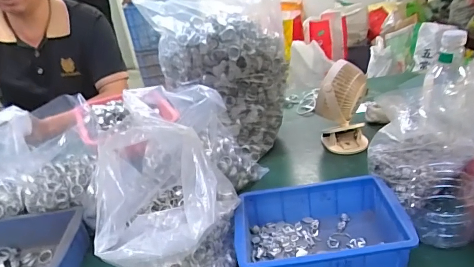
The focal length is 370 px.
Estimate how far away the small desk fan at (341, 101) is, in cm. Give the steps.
Endpoints: (340, 59), (342, 155)
Real span ~ 21.1 cm
Span in pixels = sqrt((342 - 340)**2 + (155 - 59)**2) = 96 px
Distance from the camera = focal length * real span / span in pixels = 370 * 21.1 / 96 = 81.3 cm
